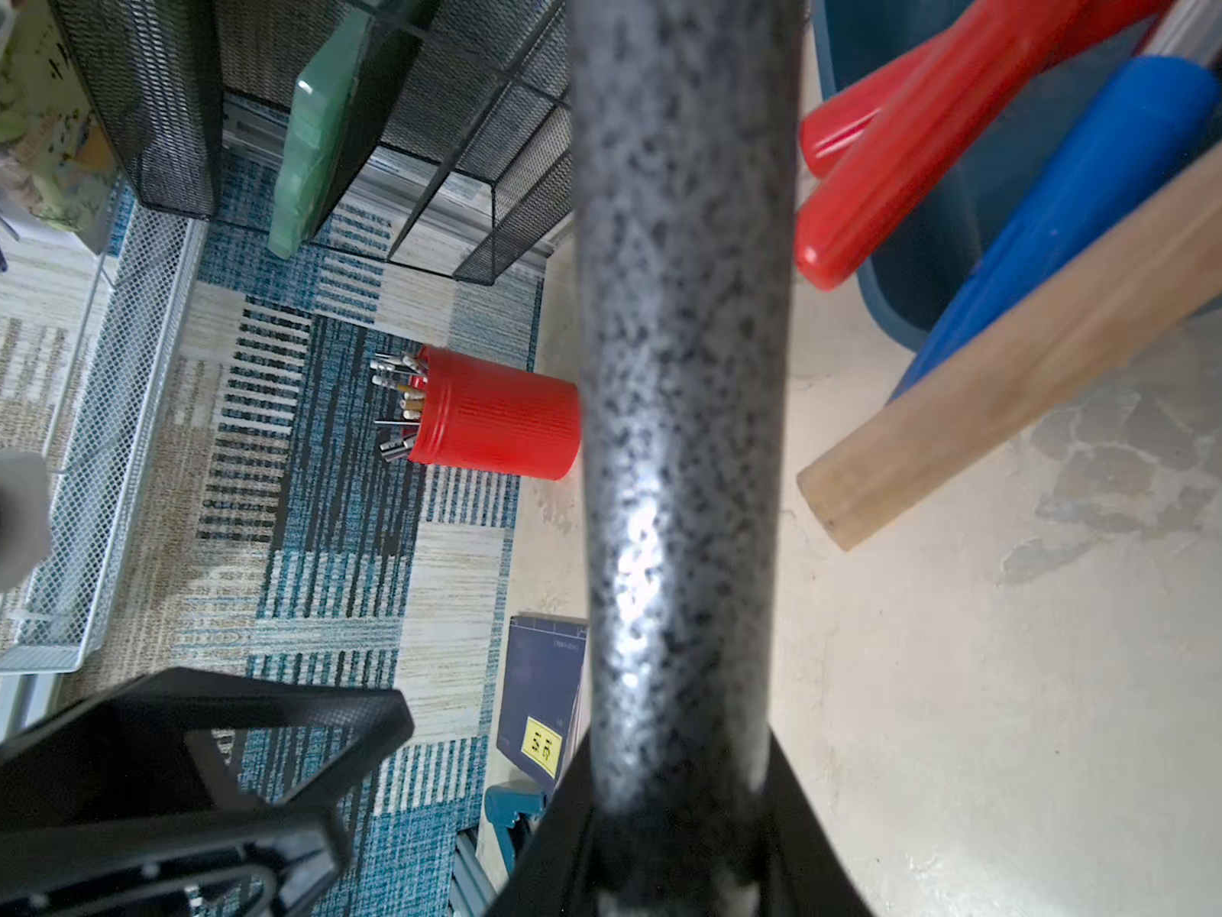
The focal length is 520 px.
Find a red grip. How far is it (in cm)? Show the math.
Position in the image: (970, 78)
Edge pixels: (894, 93), (961, 154)
Span in the image = √((961 - 894)² + (154 - 93)²) = 91 px
Physical span ≈ 2.5 cm
Depth = focal length · physical span / span in the image = 520 · 2.5 / 91 = 14.3 cm
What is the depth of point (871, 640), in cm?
26.4
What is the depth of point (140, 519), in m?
0.50
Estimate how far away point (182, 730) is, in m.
0.16
